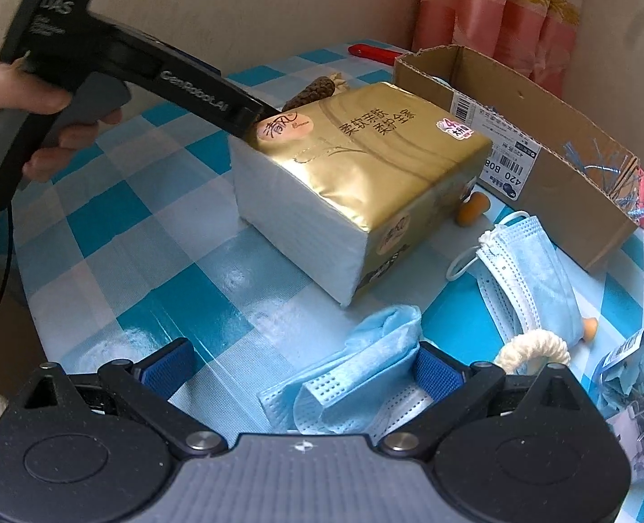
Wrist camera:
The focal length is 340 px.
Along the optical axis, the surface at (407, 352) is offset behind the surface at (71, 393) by 63 mm.
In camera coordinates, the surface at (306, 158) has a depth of 151 mm.
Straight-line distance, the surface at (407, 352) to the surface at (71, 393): 113 mm.
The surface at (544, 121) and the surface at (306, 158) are 285 mm apart.
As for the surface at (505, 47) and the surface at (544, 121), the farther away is the surface at (505, 47).
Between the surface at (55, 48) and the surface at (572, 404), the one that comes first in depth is the surface at (572, 404).
